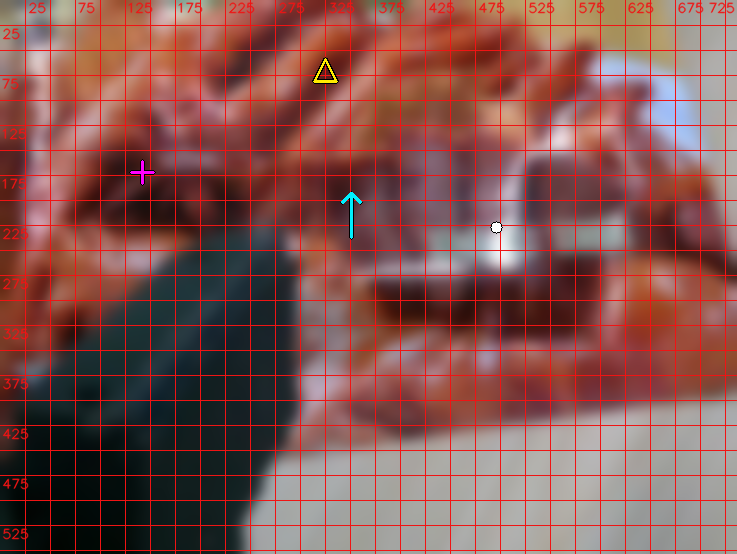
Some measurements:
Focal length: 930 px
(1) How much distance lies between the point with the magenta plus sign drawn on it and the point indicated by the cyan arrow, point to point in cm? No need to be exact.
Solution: 4 cm
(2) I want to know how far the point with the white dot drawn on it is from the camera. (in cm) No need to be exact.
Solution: 18 cm
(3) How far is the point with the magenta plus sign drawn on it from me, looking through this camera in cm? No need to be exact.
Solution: 19 cm
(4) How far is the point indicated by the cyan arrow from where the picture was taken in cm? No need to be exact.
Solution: 19 cm
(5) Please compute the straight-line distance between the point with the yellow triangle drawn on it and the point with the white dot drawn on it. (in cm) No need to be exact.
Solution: 5 cm
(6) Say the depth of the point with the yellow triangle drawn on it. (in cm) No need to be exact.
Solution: 19 cm
